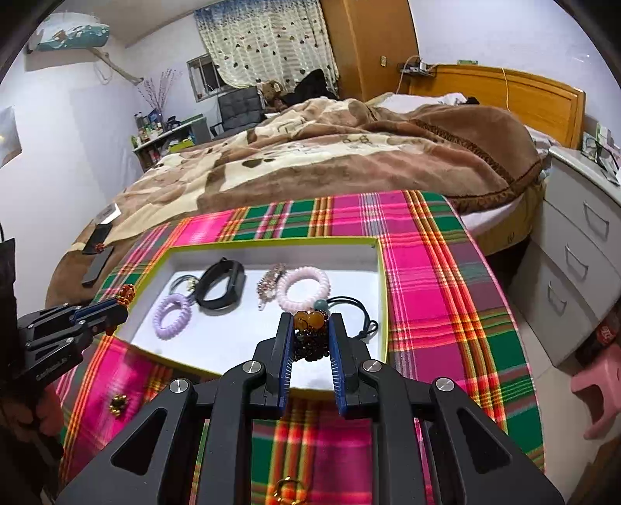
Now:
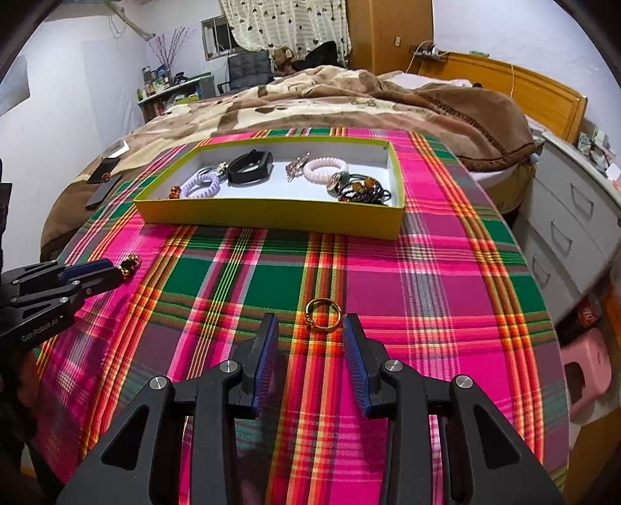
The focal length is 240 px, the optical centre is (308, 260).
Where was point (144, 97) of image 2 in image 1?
[139, 144]
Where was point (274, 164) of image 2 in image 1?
[248, 274]
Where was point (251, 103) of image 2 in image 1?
[239, 152]
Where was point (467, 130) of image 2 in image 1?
[469, 160]
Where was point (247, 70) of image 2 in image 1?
[237, 109]
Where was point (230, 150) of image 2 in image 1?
[202, 254]
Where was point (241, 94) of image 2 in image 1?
[230, 141]
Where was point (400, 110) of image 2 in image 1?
[395, 144]
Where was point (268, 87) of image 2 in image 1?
[257, 131]
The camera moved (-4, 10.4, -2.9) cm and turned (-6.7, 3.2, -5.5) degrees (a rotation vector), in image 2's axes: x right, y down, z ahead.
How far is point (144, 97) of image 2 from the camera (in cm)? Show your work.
Same point in image 1: (139, 144)
Lens distortion: too large to triangulate
Depth by eye ≈ 157.6 cm
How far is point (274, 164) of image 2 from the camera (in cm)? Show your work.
Same point in image 1: (248, 274)
Lens distortion: too large to triangulate
Depth by eye ≈ 29.0 cm
